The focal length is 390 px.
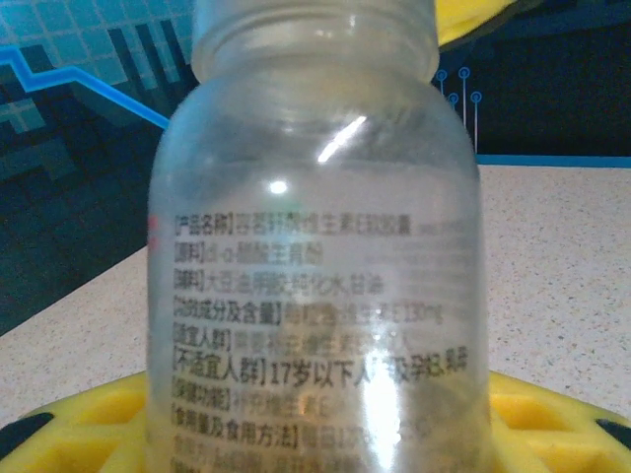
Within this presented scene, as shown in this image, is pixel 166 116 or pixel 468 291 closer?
pixel 468 291

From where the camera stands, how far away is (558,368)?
27.0cm

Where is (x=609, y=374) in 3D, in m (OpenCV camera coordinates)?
(0.200, 0.094, 0.258)

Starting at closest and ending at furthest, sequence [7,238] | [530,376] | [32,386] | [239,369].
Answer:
[239,369], [530,376], [32,386], [7,238]

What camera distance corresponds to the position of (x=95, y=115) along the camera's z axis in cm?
51.7

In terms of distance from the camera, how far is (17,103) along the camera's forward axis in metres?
0.448

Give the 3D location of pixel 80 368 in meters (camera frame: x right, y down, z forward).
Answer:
(-0.234, 0.131, 0.378)

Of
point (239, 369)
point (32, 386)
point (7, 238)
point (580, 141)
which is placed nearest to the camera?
point (239, 369)

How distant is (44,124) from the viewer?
47.2cm

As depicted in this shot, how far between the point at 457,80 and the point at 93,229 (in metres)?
0.598

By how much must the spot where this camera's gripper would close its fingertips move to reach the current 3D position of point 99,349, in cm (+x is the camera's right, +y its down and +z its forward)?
(-22.8, 8.4, 30.5)

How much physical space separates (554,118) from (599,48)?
100 mm

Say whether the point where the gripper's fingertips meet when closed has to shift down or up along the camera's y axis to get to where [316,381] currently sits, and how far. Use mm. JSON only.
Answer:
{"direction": "up", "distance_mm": 17}

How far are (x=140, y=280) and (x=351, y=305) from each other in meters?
0.517

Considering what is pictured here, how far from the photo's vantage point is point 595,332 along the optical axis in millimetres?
289

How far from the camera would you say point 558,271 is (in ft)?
1.168

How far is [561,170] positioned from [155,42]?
616 millimetres

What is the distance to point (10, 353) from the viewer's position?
0.423 metres

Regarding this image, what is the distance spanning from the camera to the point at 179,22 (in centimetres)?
59.8

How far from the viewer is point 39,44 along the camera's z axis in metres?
0.459

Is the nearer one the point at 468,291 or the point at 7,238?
the point at 468,291

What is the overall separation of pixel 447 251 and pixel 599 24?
24.35 inches

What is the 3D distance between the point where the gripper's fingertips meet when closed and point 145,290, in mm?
447

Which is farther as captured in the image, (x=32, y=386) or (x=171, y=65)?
(x=171, y=65)

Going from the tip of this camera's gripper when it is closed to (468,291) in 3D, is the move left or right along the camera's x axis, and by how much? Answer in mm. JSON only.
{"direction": "right", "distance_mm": 21}

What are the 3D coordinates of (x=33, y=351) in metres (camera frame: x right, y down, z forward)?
(-0.311, 0.127, 0.418)

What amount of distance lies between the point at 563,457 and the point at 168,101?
0.655 metres
